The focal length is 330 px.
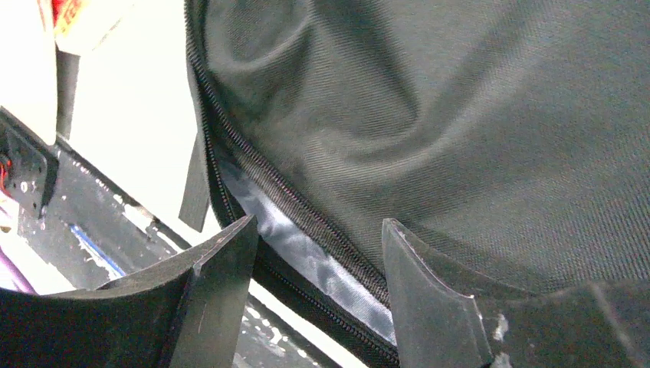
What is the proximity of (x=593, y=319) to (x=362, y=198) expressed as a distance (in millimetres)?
135

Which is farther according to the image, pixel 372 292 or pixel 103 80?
pixel 103 80

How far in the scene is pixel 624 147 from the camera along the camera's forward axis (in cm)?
12.3

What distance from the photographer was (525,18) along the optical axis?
0.426 feet

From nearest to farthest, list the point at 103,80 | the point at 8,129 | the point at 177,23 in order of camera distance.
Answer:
the point at 177,23, the point at 103,80, the point at 8,129

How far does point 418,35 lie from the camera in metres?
0.151

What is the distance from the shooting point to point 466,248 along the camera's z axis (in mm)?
152

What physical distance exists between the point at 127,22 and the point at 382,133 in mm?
226

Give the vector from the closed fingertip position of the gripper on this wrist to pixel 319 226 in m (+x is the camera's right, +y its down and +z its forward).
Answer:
(-0.001, 0.005, 0.030)

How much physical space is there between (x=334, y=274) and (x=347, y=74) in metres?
0.107

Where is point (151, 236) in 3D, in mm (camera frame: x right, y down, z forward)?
(-146, 44, 269)

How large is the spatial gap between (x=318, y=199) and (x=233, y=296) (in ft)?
0.257

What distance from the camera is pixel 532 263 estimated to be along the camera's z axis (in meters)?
0.142

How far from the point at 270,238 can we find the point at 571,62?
0.553 feet

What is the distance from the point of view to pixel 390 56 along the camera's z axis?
0.521 ft

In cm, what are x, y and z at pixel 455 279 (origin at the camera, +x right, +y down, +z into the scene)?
(2.9, 2.3, 7.8)

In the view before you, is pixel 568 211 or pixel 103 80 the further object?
pixel 103 80

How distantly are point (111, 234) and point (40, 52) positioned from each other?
0.527 feet

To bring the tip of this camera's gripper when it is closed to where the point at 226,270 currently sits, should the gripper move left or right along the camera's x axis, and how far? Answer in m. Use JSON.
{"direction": "left", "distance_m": 0.028}

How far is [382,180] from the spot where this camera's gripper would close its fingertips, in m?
0.038

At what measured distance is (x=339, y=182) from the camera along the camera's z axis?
17.1cm

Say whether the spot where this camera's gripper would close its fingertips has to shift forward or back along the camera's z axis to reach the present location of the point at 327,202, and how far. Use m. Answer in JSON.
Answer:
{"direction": "forward", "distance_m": 0.028}

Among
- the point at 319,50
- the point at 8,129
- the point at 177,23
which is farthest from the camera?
the point at 8,129

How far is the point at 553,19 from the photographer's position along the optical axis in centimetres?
12.5

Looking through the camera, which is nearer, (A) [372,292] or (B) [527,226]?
(B) [527,226]

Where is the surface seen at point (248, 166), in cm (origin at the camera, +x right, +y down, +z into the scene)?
(-4.8, -0.9, 19.4)

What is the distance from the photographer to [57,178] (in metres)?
0.320
